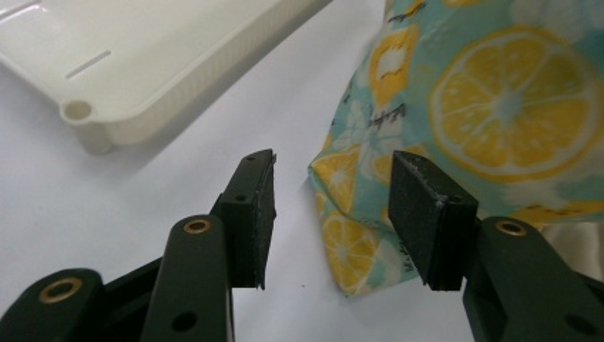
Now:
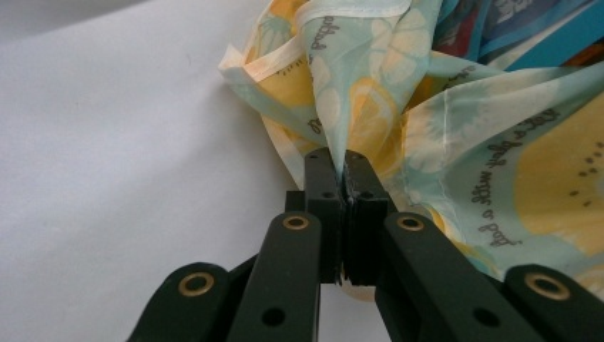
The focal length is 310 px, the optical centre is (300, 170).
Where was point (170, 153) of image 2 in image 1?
hidden
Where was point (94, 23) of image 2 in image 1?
[170, 146]
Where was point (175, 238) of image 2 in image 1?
hidden
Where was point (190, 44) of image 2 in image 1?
[227, 141]
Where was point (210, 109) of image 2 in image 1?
hidden
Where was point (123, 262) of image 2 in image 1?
hidden
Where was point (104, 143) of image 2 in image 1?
hidden
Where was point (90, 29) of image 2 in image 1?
[169, 151]
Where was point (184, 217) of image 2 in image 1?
hidden
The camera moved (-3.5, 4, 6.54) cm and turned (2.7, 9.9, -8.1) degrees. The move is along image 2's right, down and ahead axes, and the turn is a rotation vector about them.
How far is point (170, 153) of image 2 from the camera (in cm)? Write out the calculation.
Match in image 1: hidden, so can't triangulate
Depth by eye: about 12.1 cm
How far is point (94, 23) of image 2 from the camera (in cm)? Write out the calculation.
Match in image 1: (170, 146)
Lens distortion: small
Corrected for the turn = (170, 146) rotated by (-2.7, -9.9, 8.1) degrees = (107, 135)
Disparity in y = 135 - 23 = 112 px
Pixels from centre = 135 - 170 = -35 px
Depth = (focal length * move down - pixels from centre * move ahead) / disparity = (310 * 4 - (-35) * 6.54) / 112 = (1240 - (-228.9)) / 112 = 1468.9 / 112 = 13.1 cm
